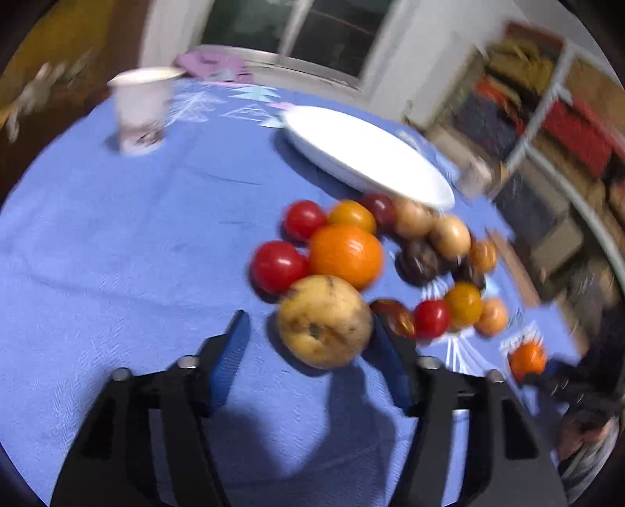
Question: Please report the distance between the lens and the point at [345, 381].
Options: 8.0 cm | 5.5 cm | 11.8 cm
Answer: 11.8 cm

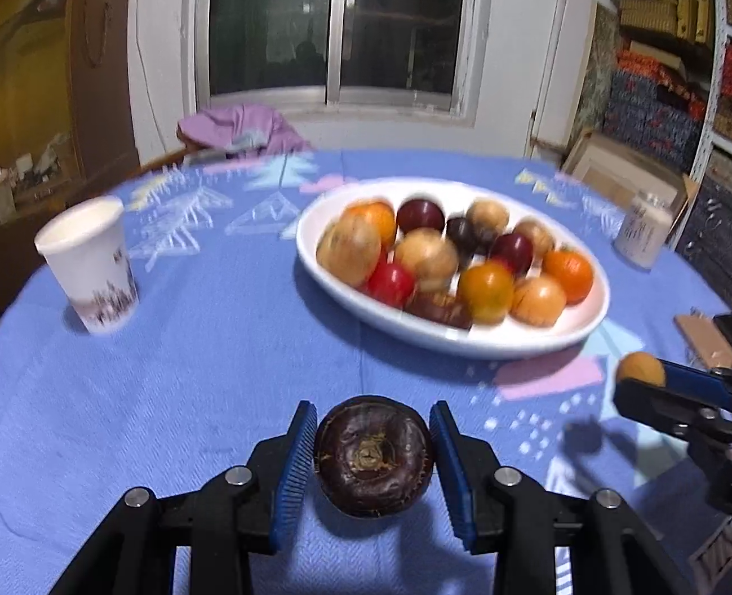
Question: Please report the distance between the lens and the point at [470, 381].
Options: 11.1 cm | 59.4 cm | 34.0 cm | 19.4 cm
Answer: 19.4 cm

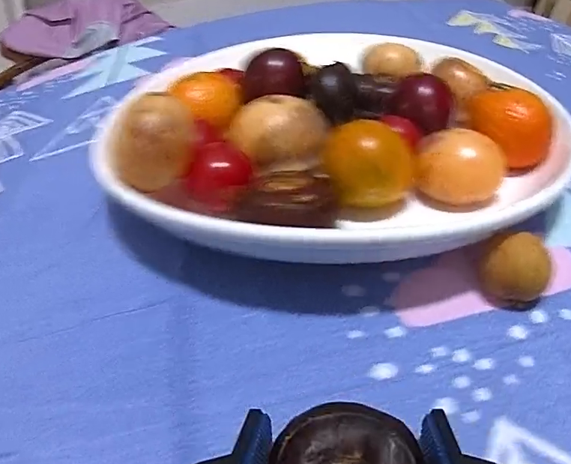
Question: Please report the distance between the lens and the point at [124, 235].
Options: 5.0 cm | 44.9 cm | 21.6 cm | 10.4 cm
Answer: 21.6 cm

